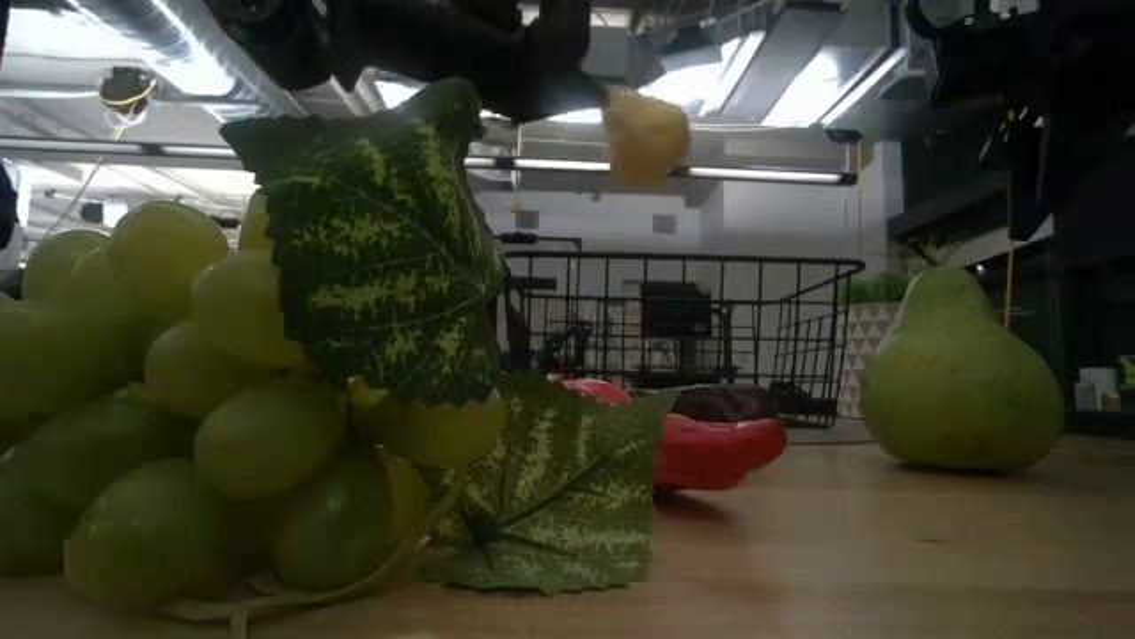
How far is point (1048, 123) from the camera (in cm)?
33.5
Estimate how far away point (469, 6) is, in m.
0.409
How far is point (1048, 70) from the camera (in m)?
0.323
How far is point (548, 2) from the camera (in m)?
0.381
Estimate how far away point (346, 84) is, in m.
0.378
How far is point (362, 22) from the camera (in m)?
0.359
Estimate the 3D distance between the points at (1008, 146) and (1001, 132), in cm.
3.2
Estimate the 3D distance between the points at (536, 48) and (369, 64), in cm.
11.2
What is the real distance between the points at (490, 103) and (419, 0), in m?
0.088
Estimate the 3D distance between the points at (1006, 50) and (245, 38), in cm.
47.7
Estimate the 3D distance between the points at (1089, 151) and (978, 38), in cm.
9.6
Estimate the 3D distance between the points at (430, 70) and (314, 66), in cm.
7.8
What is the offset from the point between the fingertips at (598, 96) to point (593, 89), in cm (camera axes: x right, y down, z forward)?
-0.5, 0.1, -1.7
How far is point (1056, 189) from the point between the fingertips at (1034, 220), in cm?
3.3
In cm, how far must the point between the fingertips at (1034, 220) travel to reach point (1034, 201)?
3.6
